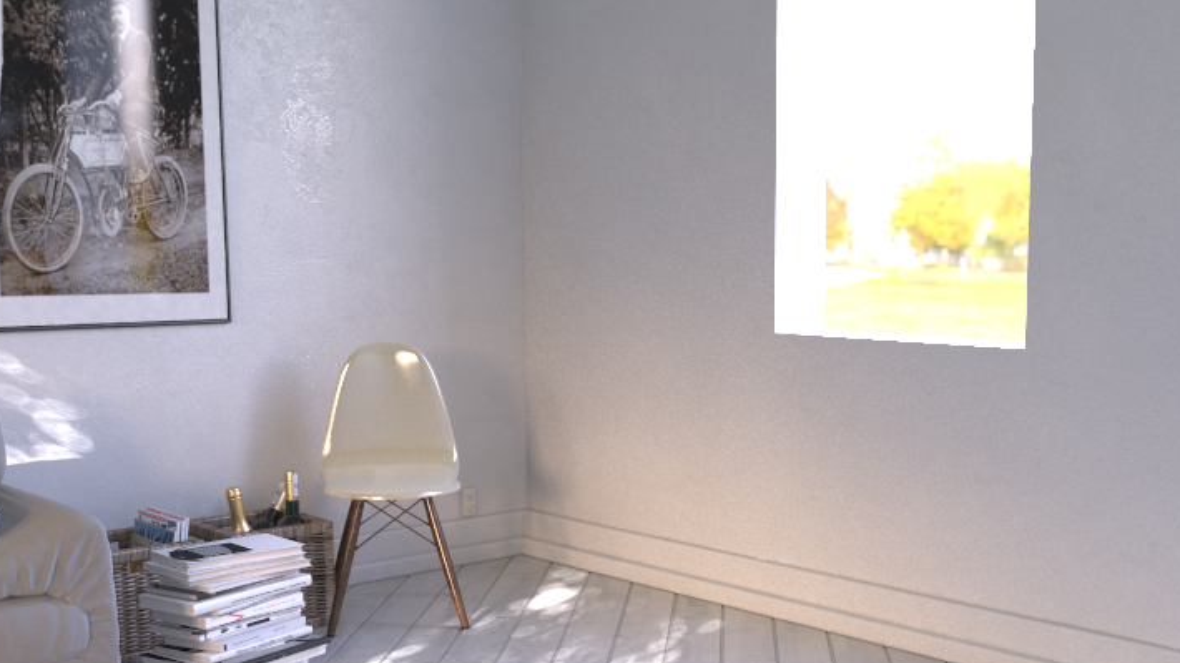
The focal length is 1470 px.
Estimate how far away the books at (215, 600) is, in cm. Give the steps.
Edge pixels: (138, 596), (308, 585)
Real span ≈ 37.5 cm
Apparent span = √((308 - 138)² + (596 - 585)²) = 170 px
Distance from the camera = focal length × real span / apparent span = 1470 × 37.5 / 170 = 324.3 cm
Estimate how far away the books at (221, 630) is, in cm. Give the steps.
Edge pixels: (151, 629), (306, 623)
Real span ≈ 34.1 cm
Apparent span = √((306 - 151)² + (629 - 623)²) = 155 px
Distance from the camera = focal length × real span / apparent span = 1470 × 34.1 / 155 = 323.4 cm
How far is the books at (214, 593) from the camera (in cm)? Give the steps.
Edge pixels: (144, 590), (306, 581)
Real span ≈ 35.8 cm
Apparent span = √((306 - 144)² + (590 - 581)²) = 162 px
Distance from the camera = focal length × real span / apparent span = 1470 × 35.8 / 162 = 324.9 cm
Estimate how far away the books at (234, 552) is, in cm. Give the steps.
Edge pixels: (150, 567), (298, 543)
Real span ≈ 33.0 cm
Apparent span = √((298 - 150)² + (567 - 543)²) = 150 px
Distance from the camera = focal length × real span / apparent span = 1470 × 33.0 / 150 = 323.4 cm
